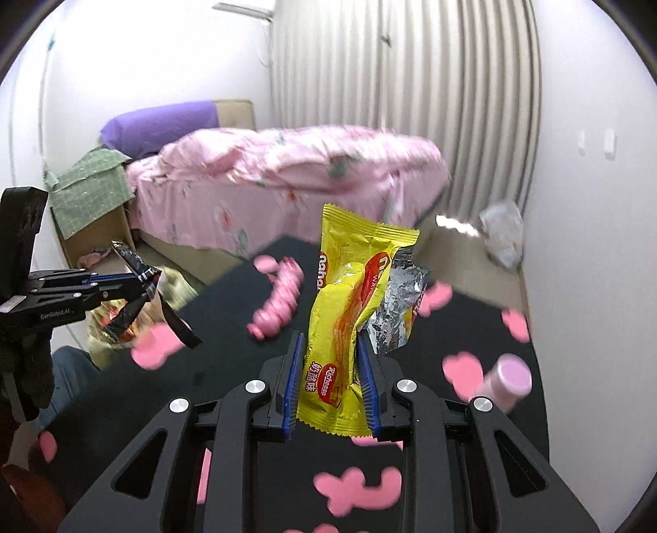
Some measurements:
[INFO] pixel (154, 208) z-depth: 1.2 m
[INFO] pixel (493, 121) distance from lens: 1.4 m
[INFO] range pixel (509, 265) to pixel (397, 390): 1.8 m
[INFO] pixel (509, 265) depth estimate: 1.4 m
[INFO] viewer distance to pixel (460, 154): 1.7 m
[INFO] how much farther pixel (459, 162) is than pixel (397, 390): 1.7 m
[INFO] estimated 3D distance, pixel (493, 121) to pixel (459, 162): 0.5 m
